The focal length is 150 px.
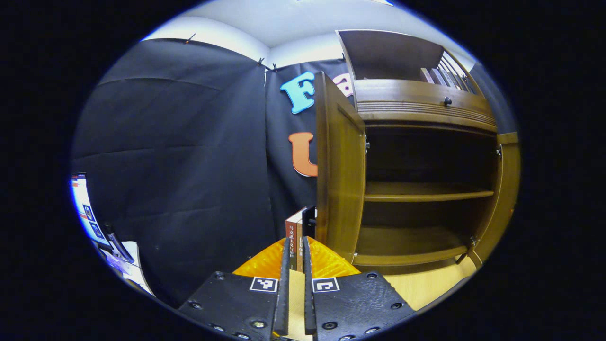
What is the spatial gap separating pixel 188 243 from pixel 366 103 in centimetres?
90.2

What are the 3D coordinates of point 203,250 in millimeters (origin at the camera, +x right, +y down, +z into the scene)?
(-476, 433, 528)

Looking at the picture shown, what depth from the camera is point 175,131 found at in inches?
18.16

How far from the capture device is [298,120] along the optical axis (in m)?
0.860

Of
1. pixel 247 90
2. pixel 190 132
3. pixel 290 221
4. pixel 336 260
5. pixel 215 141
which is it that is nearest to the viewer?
pixel 336 260

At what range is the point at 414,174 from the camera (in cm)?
61.1

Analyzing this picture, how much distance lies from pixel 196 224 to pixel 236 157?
1.412 ft

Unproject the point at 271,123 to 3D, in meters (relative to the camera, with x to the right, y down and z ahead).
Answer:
(-0.187, -0.339, 0.886)

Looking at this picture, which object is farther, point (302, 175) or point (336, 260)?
point (302, 175)

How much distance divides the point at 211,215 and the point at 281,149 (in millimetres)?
570

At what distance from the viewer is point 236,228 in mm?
691

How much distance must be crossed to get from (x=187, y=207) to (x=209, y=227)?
0.155m

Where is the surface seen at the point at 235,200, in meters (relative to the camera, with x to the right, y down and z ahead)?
(-0.336, 0.166, 0.705)

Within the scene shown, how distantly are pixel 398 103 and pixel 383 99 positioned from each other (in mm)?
43

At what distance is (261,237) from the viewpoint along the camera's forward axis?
2.682 ft

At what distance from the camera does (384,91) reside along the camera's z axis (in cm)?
29.7

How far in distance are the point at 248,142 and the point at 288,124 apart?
276 mm

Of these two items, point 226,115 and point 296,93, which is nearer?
point 226,115

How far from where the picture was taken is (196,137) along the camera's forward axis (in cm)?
54.2

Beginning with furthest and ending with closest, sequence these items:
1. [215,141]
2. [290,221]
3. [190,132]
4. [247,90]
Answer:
[247,90], [215,141], [190,132], [290,221]

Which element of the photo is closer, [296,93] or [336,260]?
[336,260]

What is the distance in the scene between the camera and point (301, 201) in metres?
0.914

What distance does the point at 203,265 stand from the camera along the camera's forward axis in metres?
0.502
